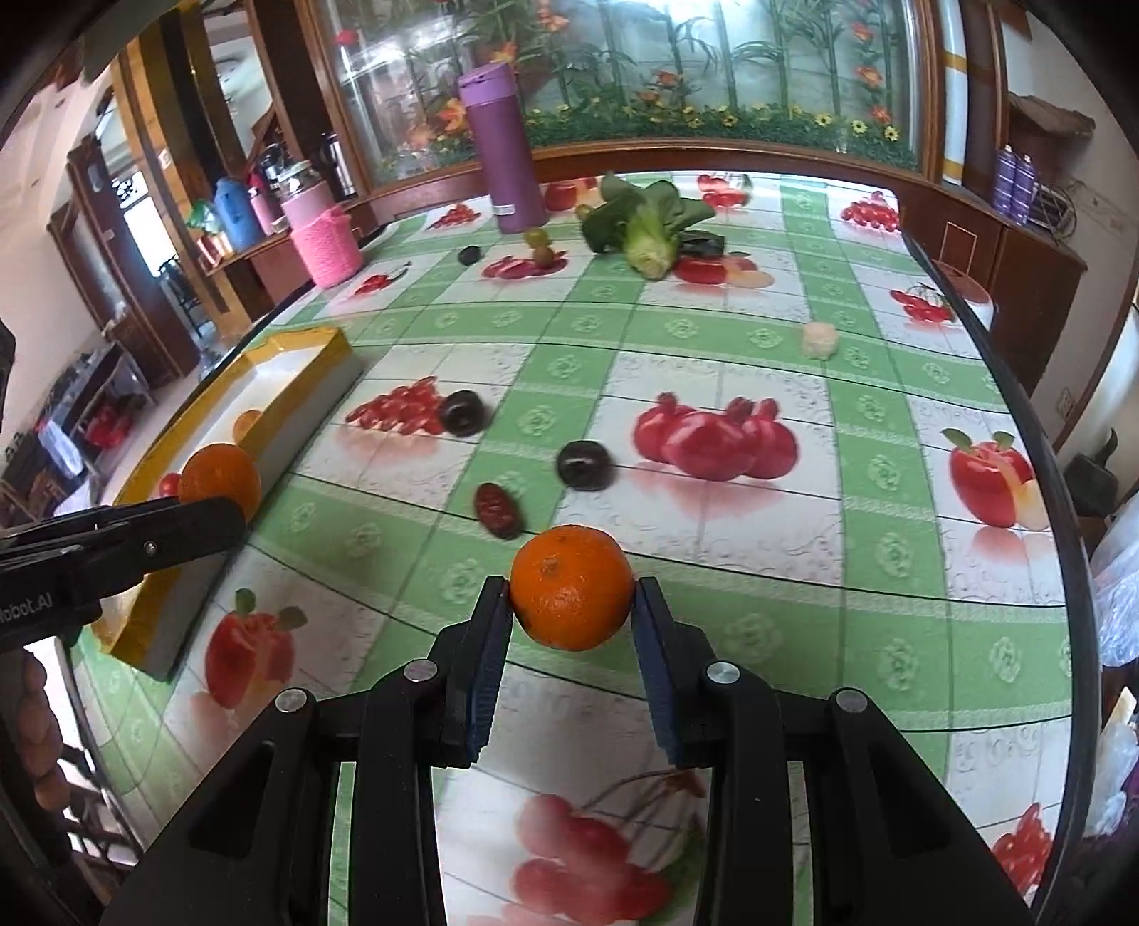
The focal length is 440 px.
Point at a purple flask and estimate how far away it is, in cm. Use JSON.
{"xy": [520, 181], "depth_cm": 41.9}
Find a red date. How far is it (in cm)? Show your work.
Location: (496, 509)
Edge pixels: (476, 490), (520, 534)
Apparent span = sqrt((520 - 476)^2 + (534 - 490)^2) = 62 px
Physical span ≈ 2.9 cm
Depth = focal length * physical span / apparent span = 440 * 2.9 / 62 = 20.6 cm
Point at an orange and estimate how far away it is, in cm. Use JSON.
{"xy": [571, 577], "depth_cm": 10.5}
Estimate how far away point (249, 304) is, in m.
1.653
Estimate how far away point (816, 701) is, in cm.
6.7
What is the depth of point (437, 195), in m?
1.155
